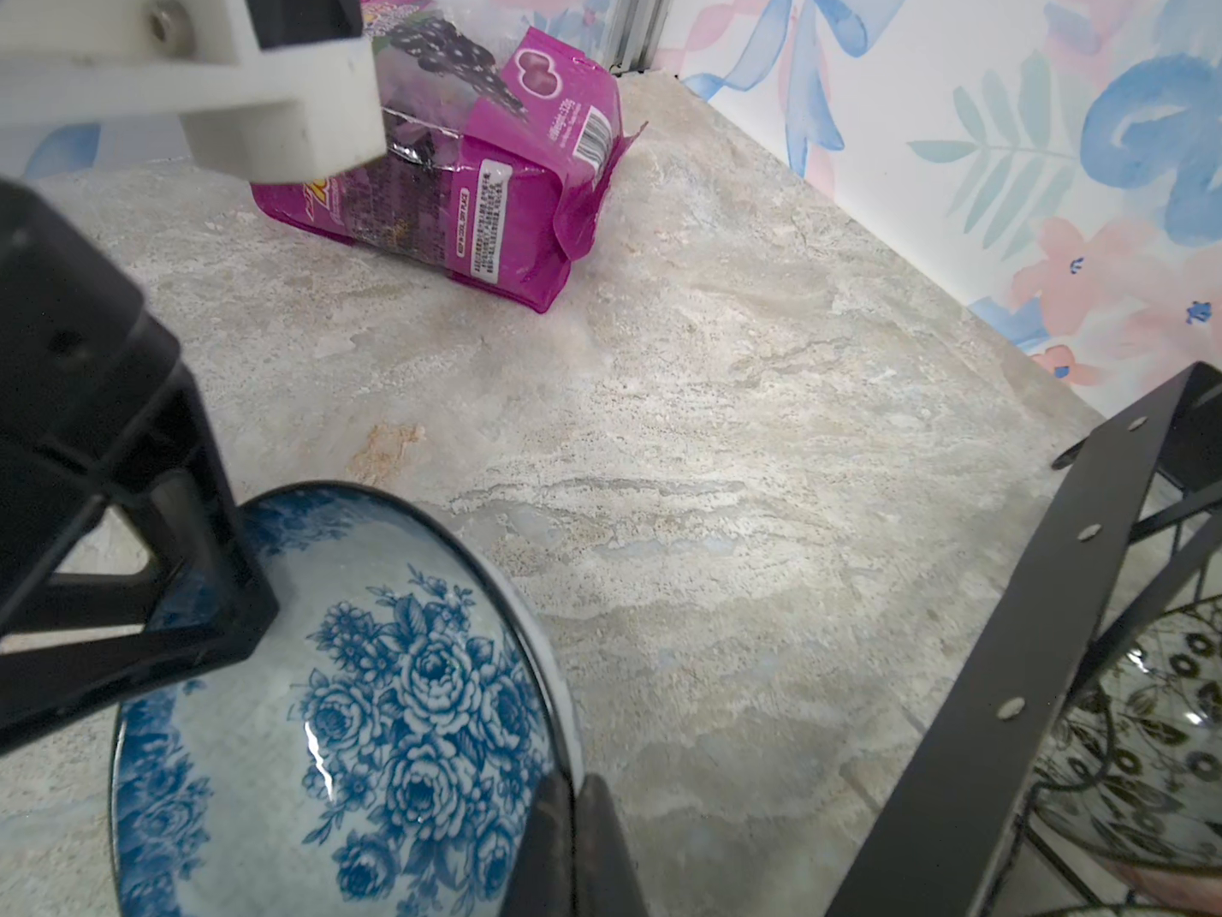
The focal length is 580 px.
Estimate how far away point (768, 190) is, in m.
0.421
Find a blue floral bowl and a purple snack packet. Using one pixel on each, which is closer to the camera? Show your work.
Blue floral bowl: pixel (326, 782), depth ≈ 14.5 cm
Purple snack packet: pixel (480, 196), depth ≈ 24.7 cm
Depths: 14.5 < 24.7
Answer: blue floral bowl
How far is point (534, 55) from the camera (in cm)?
29.9
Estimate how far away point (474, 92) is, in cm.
25.1
